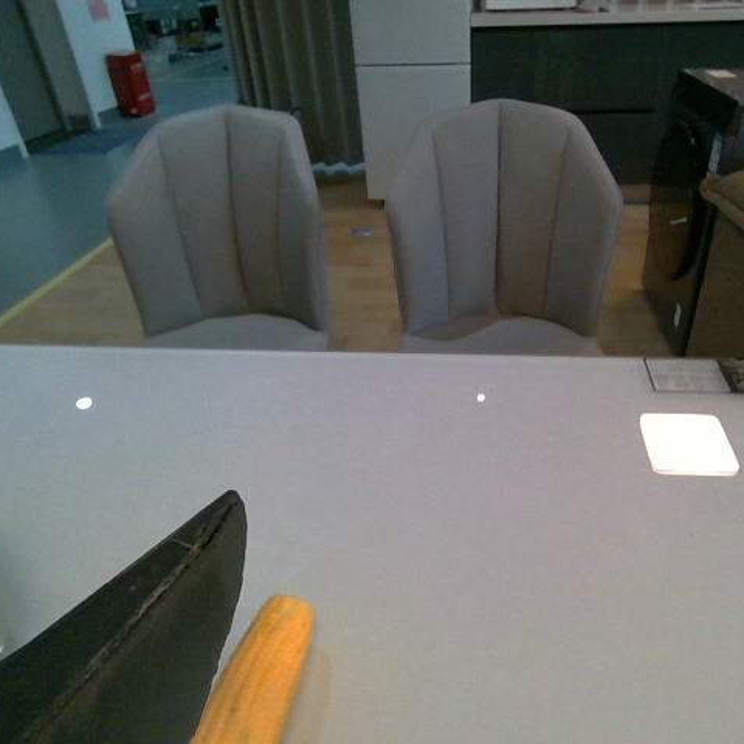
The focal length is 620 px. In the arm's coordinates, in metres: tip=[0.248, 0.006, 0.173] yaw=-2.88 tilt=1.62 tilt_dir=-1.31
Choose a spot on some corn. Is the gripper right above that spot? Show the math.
Corn: at (250, 701)
Where the gripper would land: below the picture
Gap right in the picture ≈ -0.135 m
Gap up in the picture ≈ 0.159 m
Picture right, in the arm's axes = (cos(yaw), sin(yaw)) = (cos(-2.88), sin(-2.88)) = (-0.966, -0.259)
Picture up, in the arm's axes = (-sin(yaw), cos(yaw)) = (0.259, -0.966)
Move = gap right * picture right + gap up * picture up = -0.135 * (-0.966, -0.259) + 0.159 * (0.259, -0.966) = (0.172, -0.119) m
New position = tip + move = (0.248, 0.006) + (0.172, -0.119) = (0.420, -0.113) m
Distance to move = sqrt(0.172^2 + (-0.119)^2) = 0.209 m
Lined up (within 0.02 m)? 0.209 >= 0.02, so no
